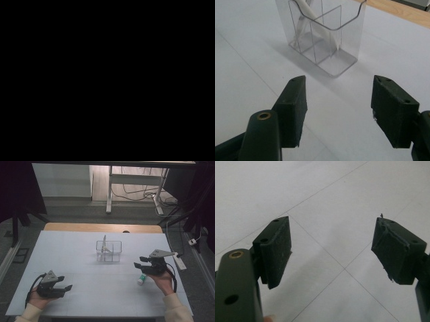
Which is at less depth: the point at [415, 3] or the point at [321, 23]?
point at [321, 23]
Depth reading at the point at [324, 87] in millimetres? Just the number.
237
i need the depth for the point at [249, 89]
I need it in millimetres. Just the number.
246
Let me check the distance from the point at [249, 89] to the point at [293, 134]. I need it in millimetres. Just the number.
197
Please tell me the depth of the point at [356, 143] as seen from the camera. I need it in millimetres. Just the number.
185
